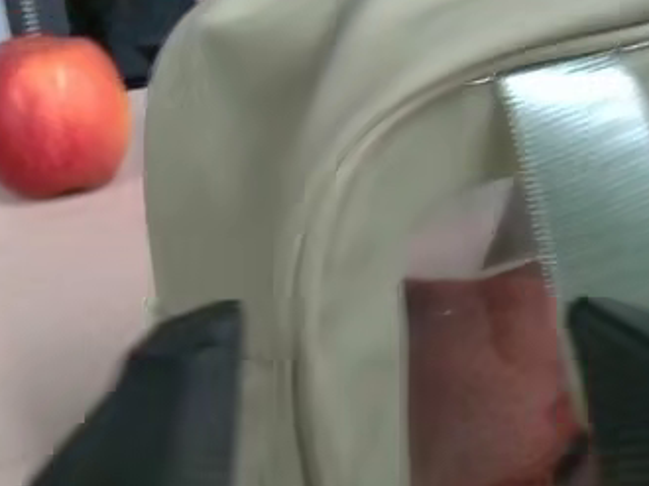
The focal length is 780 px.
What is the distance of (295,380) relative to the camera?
0.125 meters

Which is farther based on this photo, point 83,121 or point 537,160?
point 83,121

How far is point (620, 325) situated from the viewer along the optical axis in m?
0.093

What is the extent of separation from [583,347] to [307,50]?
0.222 feet

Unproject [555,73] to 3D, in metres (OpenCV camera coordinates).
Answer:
(0.037, -0.027, 0.125)

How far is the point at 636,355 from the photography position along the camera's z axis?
8.5 cm

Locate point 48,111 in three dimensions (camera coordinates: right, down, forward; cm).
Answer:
(-14.4, -6.8, 40.8)

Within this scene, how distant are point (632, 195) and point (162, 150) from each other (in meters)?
0.095

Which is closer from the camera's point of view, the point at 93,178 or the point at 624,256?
the point at 624,256

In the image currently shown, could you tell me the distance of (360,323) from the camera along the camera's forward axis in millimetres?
125

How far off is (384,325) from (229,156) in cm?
4.7

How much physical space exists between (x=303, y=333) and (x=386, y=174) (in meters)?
0.028

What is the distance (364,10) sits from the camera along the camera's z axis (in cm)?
13.1

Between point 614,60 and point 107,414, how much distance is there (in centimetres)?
9.9

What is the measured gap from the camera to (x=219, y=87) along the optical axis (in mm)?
151

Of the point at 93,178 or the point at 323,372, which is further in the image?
the point at 93,178

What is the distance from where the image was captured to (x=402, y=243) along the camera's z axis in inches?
4.94

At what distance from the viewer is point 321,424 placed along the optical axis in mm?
127

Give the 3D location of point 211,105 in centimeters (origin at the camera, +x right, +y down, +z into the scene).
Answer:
(-2.2, -2.7, 15.3)

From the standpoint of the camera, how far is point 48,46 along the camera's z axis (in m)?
0.424

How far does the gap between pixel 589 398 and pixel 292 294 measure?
0.046m
